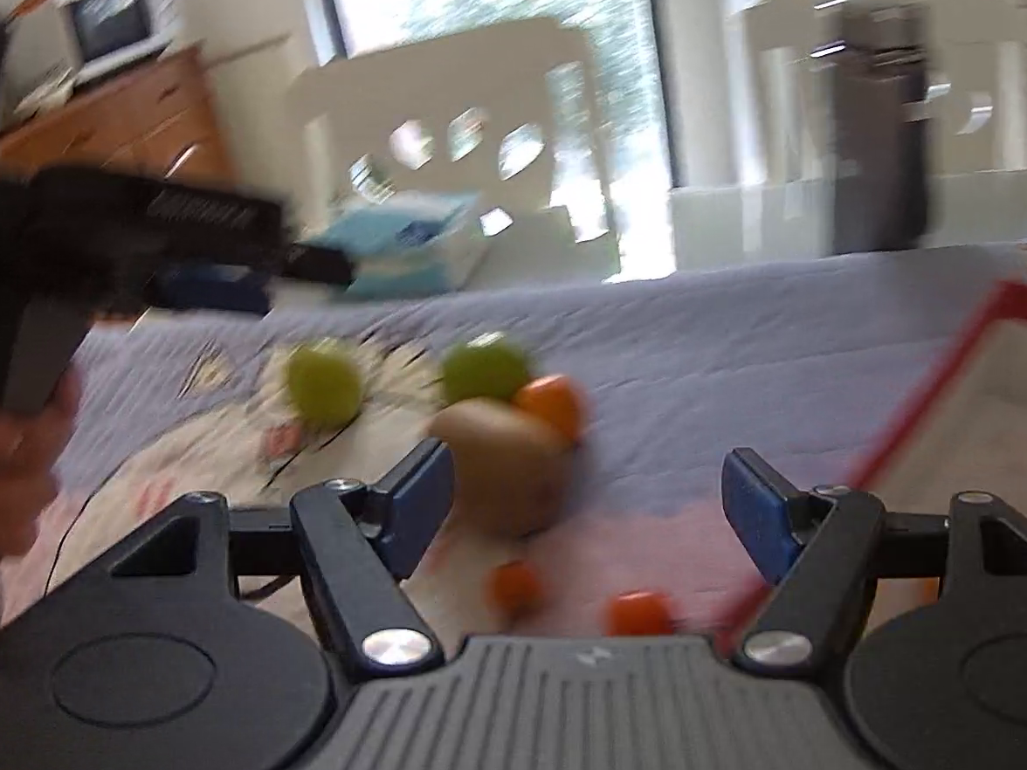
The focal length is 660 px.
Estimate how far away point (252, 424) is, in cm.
35.3
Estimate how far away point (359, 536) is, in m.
0.08
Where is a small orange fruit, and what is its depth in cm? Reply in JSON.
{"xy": [556, 400], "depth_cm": 30.0}
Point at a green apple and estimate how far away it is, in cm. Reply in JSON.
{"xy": [489, 365], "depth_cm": 31.5}
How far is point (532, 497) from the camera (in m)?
0.25
